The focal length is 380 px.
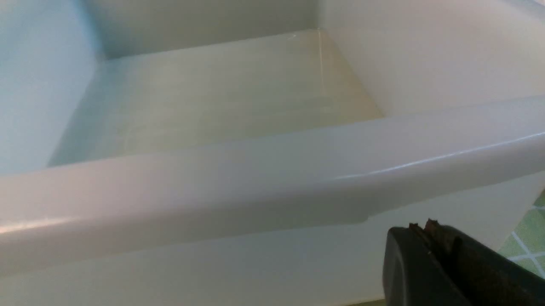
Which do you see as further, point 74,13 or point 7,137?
point 74,13

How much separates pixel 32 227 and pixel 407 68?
0.31 meters

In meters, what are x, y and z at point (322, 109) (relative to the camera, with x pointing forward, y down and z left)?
(0.421, -0.053, -0.053)

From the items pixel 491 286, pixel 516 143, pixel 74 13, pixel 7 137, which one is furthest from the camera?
pixel 74 13

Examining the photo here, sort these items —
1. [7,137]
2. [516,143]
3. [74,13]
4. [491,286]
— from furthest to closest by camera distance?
[74,13], [7,137], [516,143], [491,286]

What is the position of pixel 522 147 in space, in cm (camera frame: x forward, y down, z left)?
(13.7, -0.4, -8.8)

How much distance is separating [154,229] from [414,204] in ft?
0.34

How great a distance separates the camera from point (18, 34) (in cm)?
37.5

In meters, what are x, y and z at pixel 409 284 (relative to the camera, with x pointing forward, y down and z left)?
(0.088, 0.029, -0.031)

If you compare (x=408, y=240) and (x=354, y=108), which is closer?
(x=408, y=240)

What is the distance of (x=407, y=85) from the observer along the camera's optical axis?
349mm

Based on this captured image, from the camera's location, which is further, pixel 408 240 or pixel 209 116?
pixel 209 116

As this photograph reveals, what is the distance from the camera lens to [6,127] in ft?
1.09

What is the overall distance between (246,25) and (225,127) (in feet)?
0.76

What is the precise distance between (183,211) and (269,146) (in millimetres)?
38

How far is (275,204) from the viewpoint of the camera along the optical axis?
0.435 ft

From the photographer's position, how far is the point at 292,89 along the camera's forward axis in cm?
46.1

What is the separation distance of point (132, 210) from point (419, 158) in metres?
0.10

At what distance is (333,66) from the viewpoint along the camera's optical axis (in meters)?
0.50

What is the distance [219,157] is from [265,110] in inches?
11.68

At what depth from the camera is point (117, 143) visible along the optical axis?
40.9cm

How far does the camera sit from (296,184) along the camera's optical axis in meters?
0.13

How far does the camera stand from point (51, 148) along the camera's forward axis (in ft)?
1.31
